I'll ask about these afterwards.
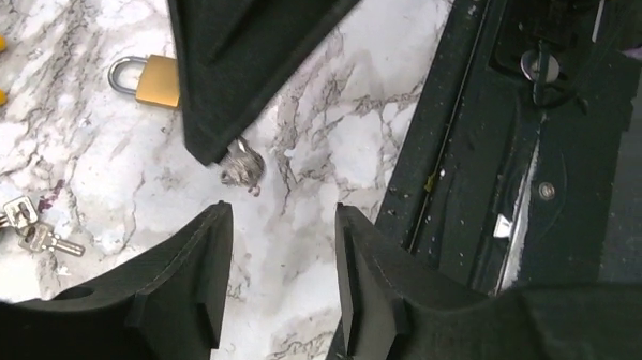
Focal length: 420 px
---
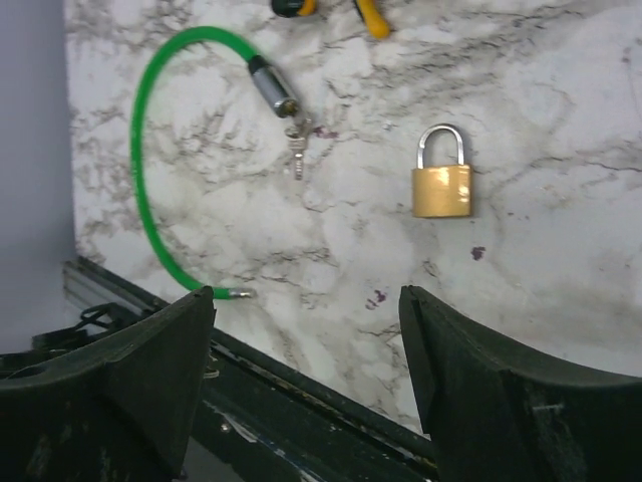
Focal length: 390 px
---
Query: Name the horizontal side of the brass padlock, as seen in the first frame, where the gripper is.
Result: right
